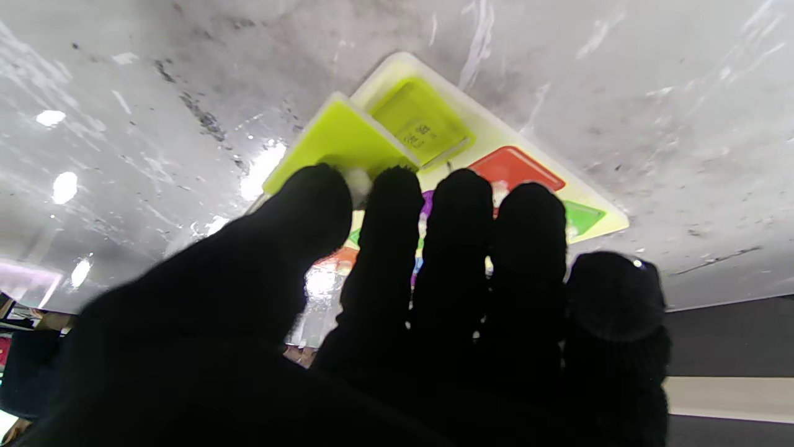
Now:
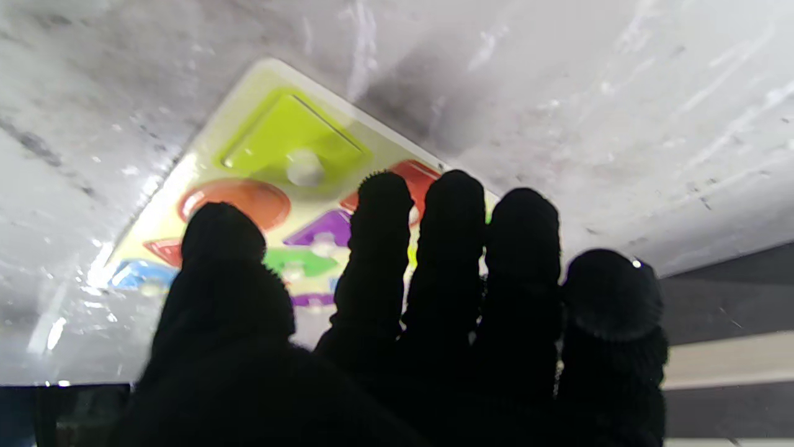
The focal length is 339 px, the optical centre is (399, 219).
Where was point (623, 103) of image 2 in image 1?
[743, 91]
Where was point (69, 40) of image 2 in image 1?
[252, 39]
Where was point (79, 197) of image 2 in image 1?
[231, 168]
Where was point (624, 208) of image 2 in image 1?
[739, 209]
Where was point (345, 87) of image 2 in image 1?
[458, 76]
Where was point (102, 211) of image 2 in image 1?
[244, 180]
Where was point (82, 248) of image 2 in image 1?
[225, 210]
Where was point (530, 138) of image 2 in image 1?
[634, 126]
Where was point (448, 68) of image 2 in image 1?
[557, 56]
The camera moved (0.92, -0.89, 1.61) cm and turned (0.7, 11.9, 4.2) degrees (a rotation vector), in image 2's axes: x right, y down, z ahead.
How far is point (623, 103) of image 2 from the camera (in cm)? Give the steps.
Match in image 1: (743, 91)
Lens distortion: too large to triangulate
Estimated depth ≈ 13.2 cm
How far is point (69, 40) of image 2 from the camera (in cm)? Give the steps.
Match in image 1: (252, 39)
Lens distortion: too large to triangulate
Estimated depth ≈ 8.9 cm
